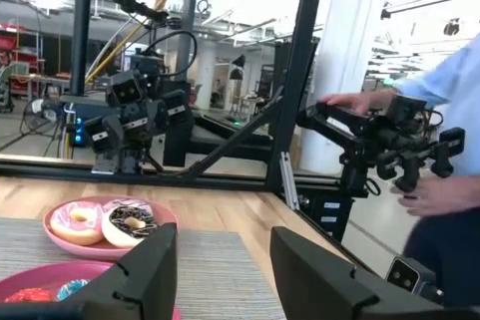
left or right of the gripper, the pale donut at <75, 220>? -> Left
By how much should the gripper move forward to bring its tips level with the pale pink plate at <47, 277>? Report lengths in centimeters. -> 18.0 cm
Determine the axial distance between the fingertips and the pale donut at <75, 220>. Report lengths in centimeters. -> 29.3 cm
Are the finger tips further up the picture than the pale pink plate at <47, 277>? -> Yes
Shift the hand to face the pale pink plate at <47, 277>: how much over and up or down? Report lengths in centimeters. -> 16.7 cm to the left and 14.9 cm down
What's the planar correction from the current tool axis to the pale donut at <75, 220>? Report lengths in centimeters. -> 17.8 cm to the left and 14.1 cm down
